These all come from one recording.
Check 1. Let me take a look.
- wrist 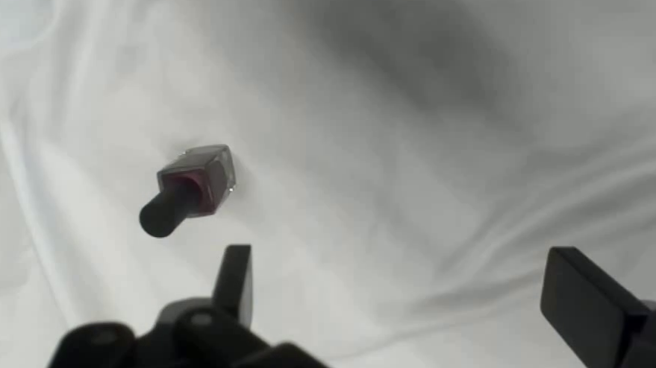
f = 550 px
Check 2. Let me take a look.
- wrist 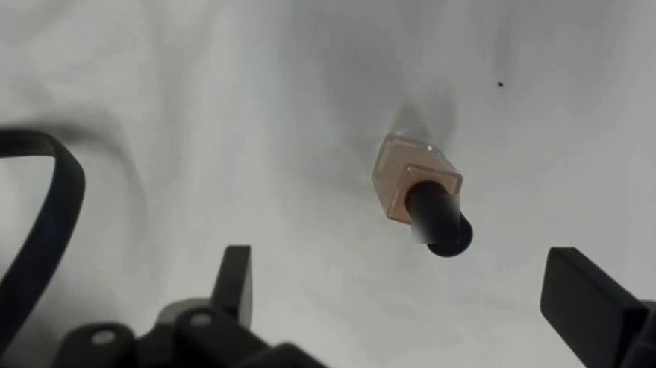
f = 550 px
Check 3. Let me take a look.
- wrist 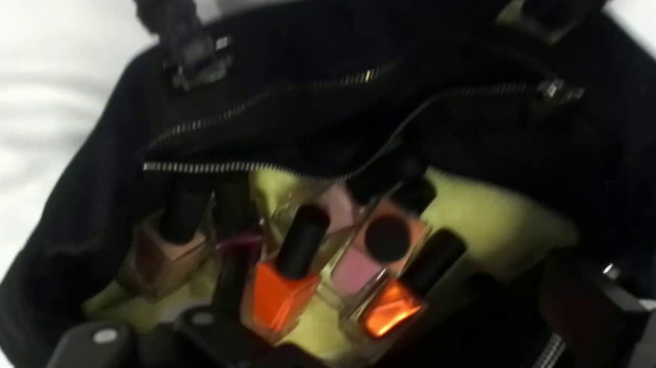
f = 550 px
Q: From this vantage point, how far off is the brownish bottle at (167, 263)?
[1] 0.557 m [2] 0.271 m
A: 2
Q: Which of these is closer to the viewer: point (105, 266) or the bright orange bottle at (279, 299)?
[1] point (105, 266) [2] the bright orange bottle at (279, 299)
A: 1
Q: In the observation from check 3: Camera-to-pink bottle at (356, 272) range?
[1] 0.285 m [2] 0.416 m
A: 1
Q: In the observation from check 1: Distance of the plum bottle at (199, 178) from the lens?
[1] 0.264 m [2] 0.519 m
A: 1
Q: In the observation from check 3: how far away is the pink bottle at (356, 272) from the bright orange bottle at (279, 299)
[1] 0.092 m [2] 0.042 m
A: 2
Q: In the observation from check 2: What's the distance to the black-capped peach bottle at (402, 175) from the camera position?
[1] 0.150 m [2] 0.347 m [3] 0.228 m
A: 3
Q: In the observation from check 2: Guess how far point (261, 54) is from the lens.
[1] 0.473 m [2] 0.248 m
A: 2
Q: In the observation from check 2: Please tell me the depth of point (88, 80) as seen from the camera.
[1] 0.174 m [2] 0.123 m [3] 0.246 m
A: 3
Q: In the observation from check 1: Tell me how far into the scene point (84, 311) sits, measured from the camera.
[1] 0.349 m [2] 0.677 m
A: 1
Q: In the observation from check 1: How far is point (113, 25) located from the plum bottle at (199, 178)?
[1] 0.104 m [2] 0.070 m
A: 1
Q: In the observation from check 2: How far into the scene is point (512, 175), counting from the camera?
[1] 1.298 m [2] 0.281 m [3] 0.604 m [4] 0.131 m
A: 2
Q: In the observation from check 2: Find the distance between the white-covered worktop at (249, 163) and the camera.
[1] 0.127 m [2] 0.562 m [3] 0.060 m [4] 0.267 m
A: 4
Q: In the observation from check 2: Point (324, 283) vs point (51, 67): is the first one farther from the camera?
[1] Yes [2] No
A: 1
